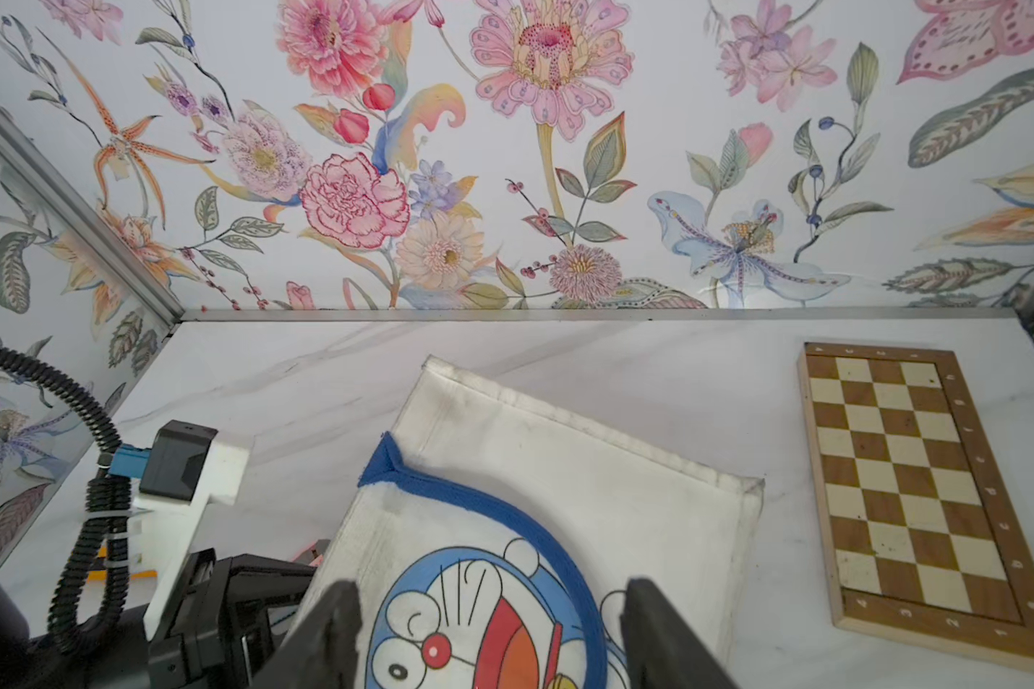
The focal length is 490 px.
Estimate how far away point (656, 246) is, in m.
0.578
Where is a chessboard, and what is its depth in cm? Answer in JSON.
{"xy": [915, 497], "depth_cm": 38.6}
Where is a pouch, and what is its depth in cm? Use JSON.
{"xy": [562, 458], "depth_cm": 27.6}
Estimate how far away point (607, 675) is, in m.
0.224
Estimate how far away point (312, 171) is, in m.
0.609
